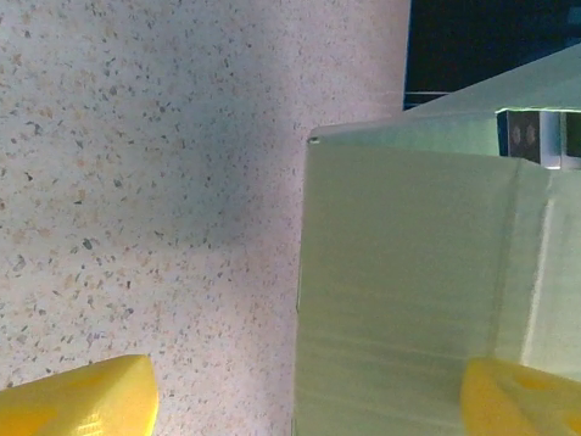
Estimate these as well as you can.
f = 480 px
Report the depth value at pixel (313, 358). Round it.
About 4 in
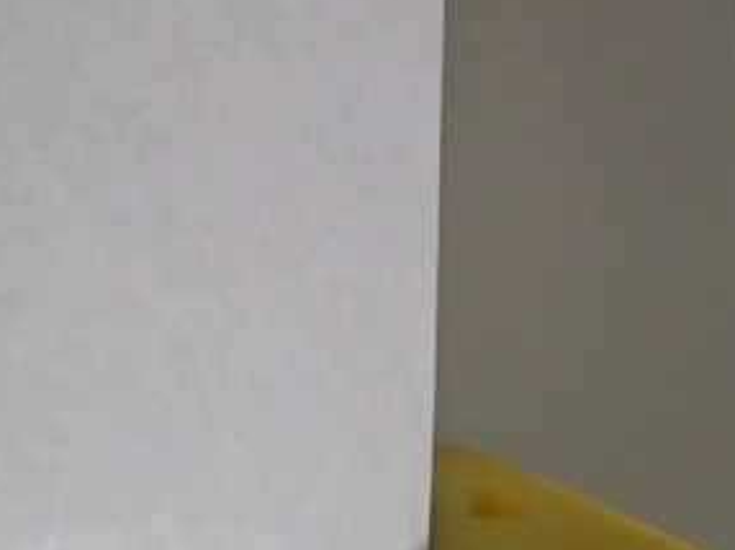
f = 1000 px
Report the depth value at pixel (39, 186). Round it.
About 3 in
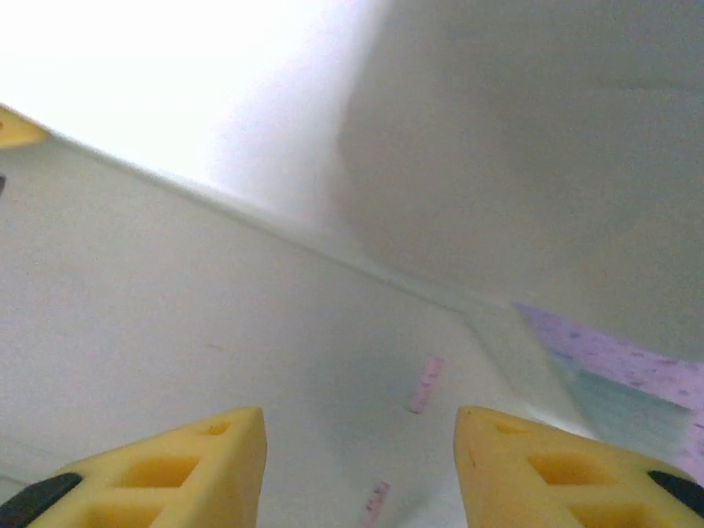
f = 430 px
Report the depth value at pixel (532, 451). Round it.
About 3 in
